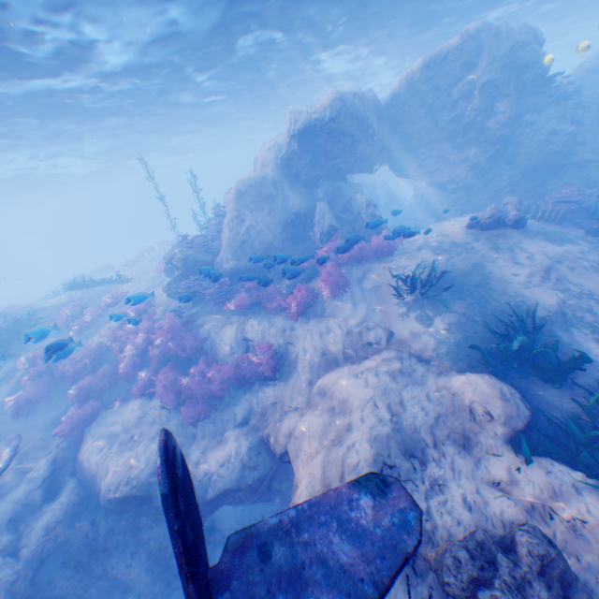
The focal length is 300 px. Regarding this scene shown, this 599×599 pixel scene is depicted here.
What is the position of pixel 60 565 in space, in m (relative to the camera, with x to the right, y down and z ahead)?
(-6.49, 7.23, 8.13)

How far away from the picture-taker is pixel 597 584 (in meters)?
3.65

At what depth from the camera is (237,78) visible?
20.7 meters

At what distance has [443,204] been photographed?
60.1ft

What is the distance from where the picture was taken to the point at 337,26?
669 inches

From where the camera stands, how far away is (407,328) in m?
9.02

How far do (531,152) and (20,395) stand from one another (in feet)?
82.0

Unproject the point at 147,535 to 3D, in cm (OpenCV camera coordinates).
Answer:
(-493, 766, 970)

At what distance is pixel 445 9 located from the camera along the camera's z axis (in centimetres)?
1878

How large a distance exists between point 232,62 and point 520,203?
17564mm

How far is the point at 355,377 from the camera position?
7.75m

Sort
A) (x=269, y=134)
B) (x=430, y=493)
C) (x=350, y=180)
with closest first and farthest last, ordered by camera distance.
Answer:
(x=430, y=493), (x=350, y=180), (x=269, y=134)

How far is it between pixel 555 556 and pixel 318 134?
15.4 m

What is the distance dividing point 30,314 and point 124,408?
907 centimetres

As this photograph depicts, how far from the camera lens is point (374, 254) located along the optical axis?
12.5 metres

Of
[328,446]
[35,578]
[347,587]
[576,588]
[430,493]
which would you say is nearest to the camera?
[347,587]

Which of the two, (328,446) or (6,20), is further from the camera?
(6,20)

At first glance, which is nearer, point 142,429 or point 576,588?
point 576,588

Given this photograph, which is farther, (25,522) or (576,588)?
(25,522)

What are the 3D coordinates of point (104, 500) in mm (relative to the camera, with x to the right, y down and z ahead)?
(-5523, 5682, 8477)

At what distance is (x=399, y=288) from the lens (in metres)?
9.77

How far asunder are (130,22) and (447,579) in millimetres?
18339

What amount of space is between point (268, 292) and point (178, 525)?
1020cm
